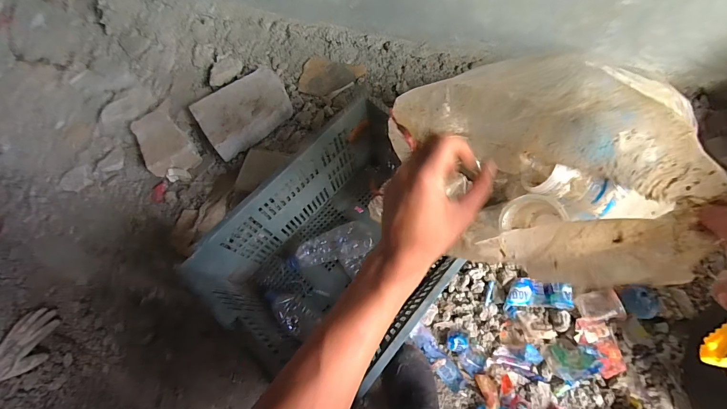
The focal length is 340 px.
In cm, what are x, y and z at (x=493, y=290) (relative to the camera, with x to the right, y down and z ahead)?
(30.8, 20.5, 79.7)

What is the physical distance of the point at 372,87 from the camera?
104.6 cm

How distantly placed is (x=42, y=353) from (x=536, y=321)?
1126 mm

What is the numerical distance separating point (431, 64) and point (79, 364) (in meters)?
1.206

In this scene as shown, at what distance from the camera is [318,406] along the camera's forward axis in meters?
0.250

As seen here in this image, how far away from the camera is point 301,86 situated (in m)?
1.060

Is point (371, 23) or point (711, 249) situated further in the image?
point (371, 23)

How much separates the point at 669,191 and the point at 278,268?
0.762 m

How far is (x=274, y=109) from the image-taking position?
96.5 centimetres

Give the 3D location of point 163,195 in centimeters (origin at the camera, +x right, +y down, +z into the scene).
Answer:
(-53.8, -2.4, 90.2)

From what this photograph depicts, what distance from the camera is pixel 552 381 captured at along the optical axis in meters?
0.721

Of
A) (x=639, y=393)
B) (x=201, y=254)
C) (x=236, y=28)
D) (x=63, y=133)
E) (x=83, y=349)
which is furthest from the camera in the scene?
(x=236, y=28)

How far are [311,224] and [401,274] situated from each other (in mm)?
577

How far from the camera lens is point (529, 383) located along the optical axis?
28.13 inches

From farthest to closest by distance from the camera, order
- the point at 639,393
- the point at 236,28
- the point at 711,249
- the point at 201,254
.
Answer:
the point at 236,28 → the point at 639,393 → the point at 201,254 → the point at 711,249

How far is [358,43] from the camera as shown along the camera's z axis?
3.429 ft

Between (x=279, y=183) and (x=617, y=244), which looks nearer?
(x=617, y=244)

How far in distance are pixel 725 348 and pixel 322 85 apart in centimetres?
103.3

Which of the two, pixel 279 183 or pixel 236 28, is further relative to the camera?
pixel 236 28

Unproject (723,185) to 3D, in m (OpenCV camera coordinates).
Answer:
(0.223, -0.012, 0.207)

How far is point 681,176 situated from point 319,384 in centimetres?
29.1

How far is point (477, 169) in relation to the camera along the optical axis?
1.061ft

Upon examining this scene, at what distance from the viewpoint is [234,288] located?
75.5 cm
